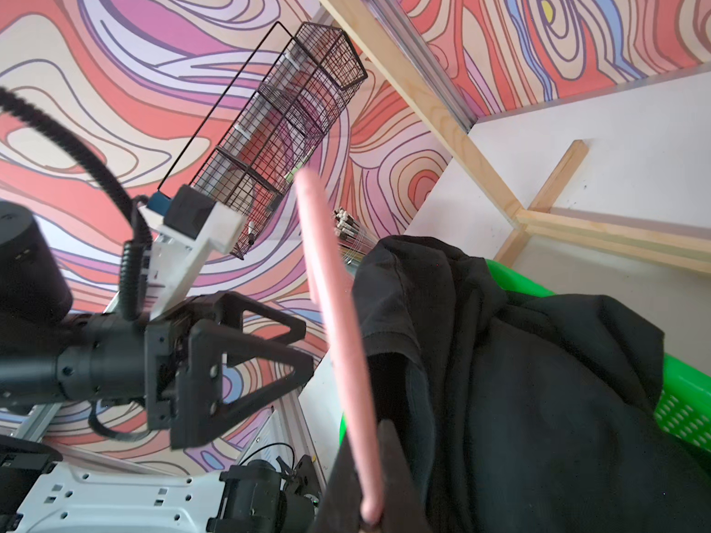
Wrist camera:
Q1. the depth at point (179, 167) in cm? No need to be exact.
A1. Depth: 57 centimeters.

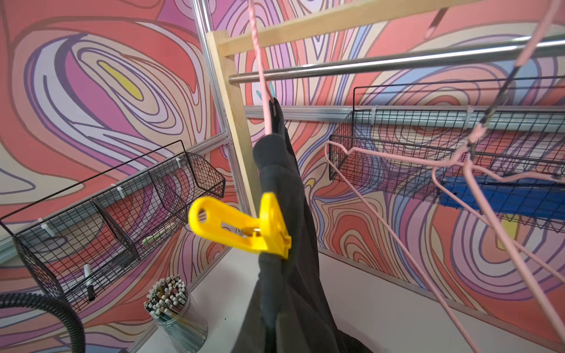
Q2. the depth at point (40, 150) in cm? No need to be exact.
A2. Depth: 37 centimeters.

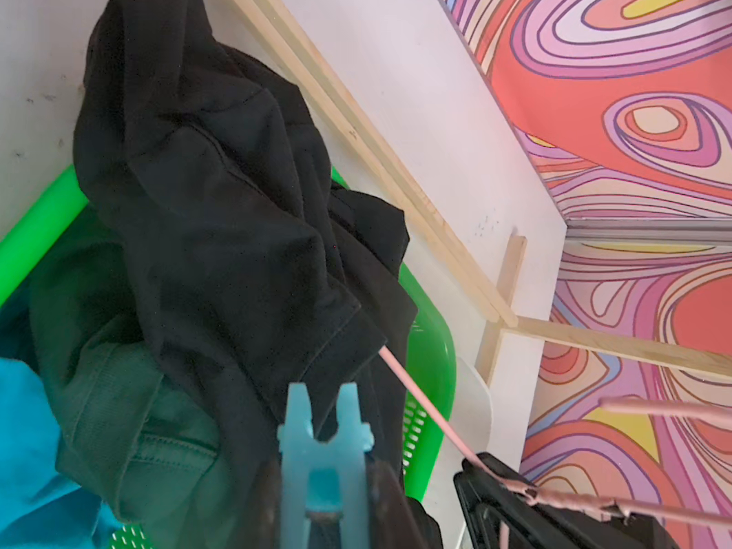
Q3. the depth at the dark green t-shirt @ (111, 336) in cm? No need to be exact.
A3. Depth: 20 centimeters.

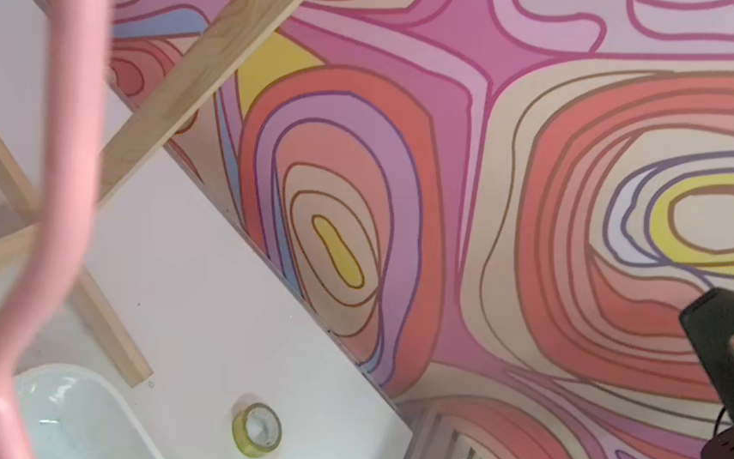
Q4. the depth at point (118, 371) in cm? No need to be exact.
A4. Depth: 45 centimeters.

